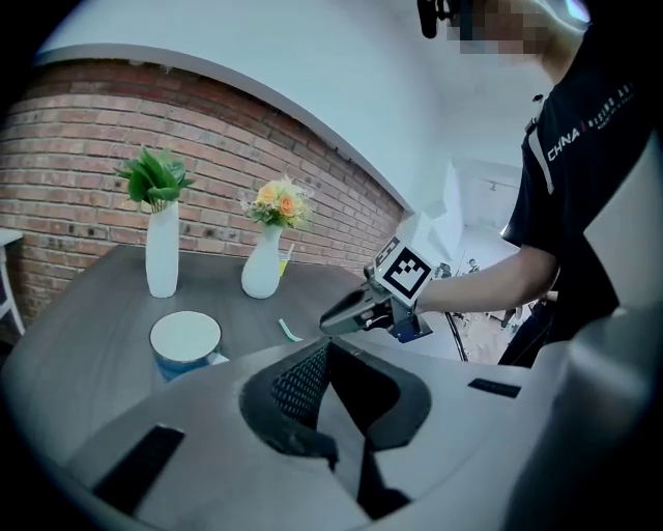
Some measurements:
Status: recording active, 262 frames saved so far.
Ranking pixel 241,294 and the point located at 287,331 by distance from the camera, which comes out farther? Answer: Farther: pixel 241,294
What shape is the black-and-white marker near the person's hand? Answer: Square
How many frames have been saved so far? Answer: So far, 262 frames have been saved.
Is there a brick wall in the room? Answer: Yes, there is.
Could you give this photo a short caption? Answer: Reaching across a table with vases
